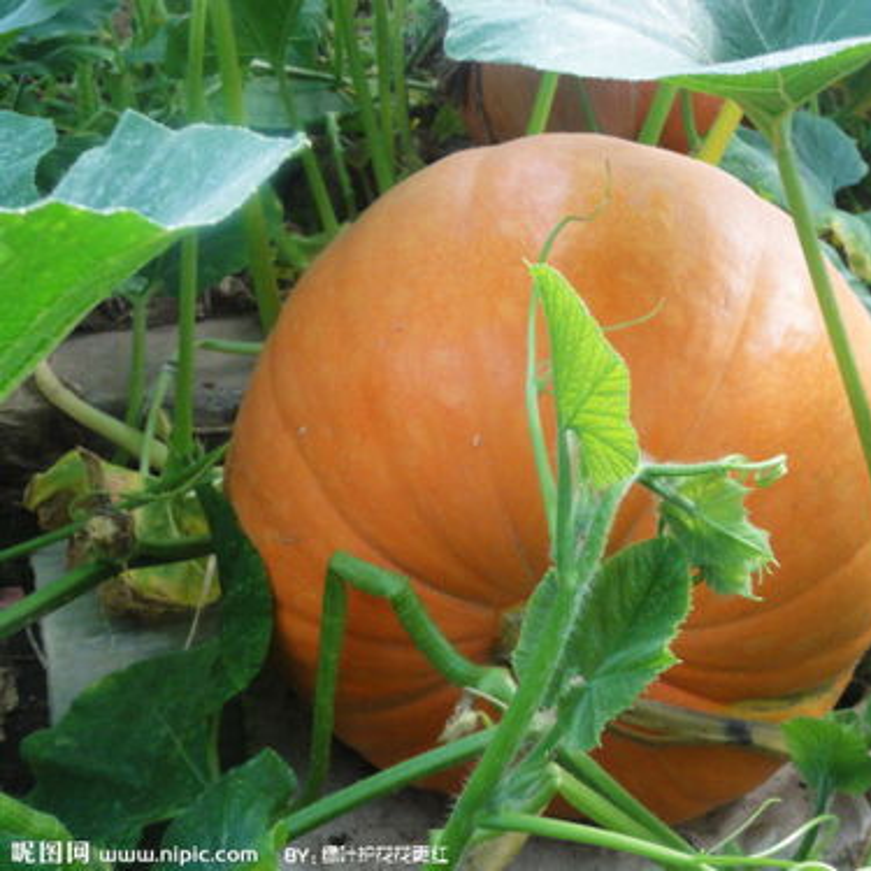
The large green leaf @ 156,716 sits 1.11m from the camera.
